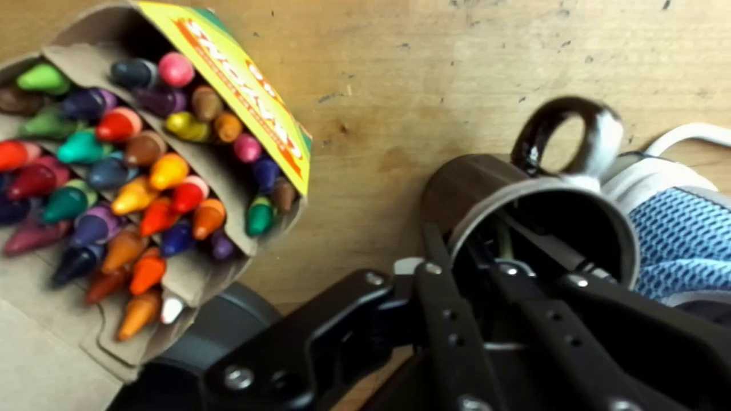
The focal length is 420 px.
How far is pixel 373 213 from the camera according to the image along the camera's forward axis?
9.34 inches

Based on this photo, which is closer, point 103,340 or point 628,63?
point 103,340

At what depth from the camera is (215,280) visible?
5.09 inches

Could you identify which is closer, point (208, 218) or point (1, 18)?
point (208, 218)

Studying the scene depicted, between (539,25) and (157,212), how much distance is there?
192 mm

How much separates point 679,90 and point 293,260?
0.23 m

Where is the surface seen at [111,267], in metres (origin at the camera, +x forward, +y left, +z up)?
(0.110, 0.067, -0.016)

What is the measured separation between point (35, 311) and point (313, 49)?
0.490ft

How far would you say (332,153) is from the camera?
0.22m

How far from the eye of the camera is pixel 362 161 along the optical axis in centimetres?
22.4

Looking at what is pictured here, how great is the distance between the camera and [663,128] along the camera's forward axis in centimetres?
23.6

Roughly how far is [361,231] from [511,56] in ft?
0.40

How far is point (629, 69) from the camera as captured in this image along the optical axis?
22.1 centimetres

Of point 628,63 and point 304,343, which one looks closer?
point 304,343

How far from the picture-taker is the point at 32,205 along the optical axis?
0.356 feet

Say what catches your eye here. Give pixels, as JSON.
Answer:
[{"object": "crayon", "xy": [551, 243]}]

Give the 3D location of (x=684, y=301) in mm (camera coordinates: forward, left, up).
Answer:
(165, -124, -37)

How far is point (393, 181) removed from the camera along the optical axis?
0.23 m
